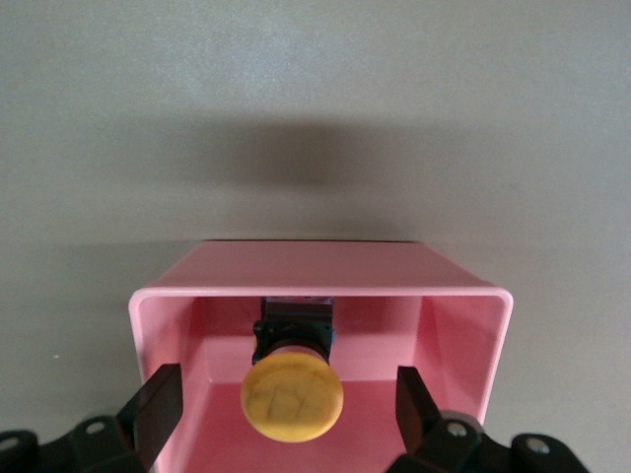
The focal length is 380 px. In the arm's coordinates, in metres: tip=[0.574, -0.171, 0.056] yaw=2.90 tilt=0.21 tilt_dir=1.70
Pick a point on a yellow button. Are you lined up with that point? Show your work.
Yellow button: at (292, 393)
Spot straight below the gripper: (292, 376)
Gap right in the picture ~ -0.001 m
Gap up in the picture ~ 0.011 m (measured parallel to the ground, though from here the point appears below the landing spot)
Picture right, in the arm's axes = (cos(yaw), sin(yaw)) = (cos(2.90), sin(2.90)) = (-0.971, 0.239)
Picture up, in the arm's axes = (-sin(yaw), cos(yaw)) = (-0.239, -0.971)
Move = gap right * picture right + gap up * picture up = -0.001 * (-0.971, 0.239) + 0.011 * (-0.239, -0.971) = (-0.002, -0.011) m
Target = tip + move = (0.574, -0.171) + (-0.002, -0.011) = (0.572, -0.182) m
Length of the move = sqrt((-0.002)**2 + (-0.011)**2) = 0.011 m
Lined up (within 0.02 m)? 0.011 < 0.02, so yes
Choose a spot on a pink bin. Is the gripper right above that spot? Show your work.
Pink bin: at (410, 309)
Spot straight below the gripper: (292, 376)
Gap right in the picture ~ 0.069 m
Gap up in the picture ~ -0.001 m
Picture right, in the arm's axes = (cos(yaw), sin(yaw)) = (cos(2.90), sin(2.90)) = (-0.971, 0.239)
Picture up, in the arm's axes = (-sin(yaw), cos(yaw)) = (-0.239, -0.971)
Move = gap right * picture right + gap up * picture up = 0.069 * (-0.971, 0.239) + (-0.001) * (-0.239, -0.971) = (-0.067, 0.017) m
Target = tip + move = (0.574, -0.171) + (-0.067, 0.017) = (0.507, -0.154) m
Length of the move = sqrt((-0.067)**2 + 0.017**2) = 0.069 m
Lined up (within 0.02 m)? 0.069 >= 0.02, so no
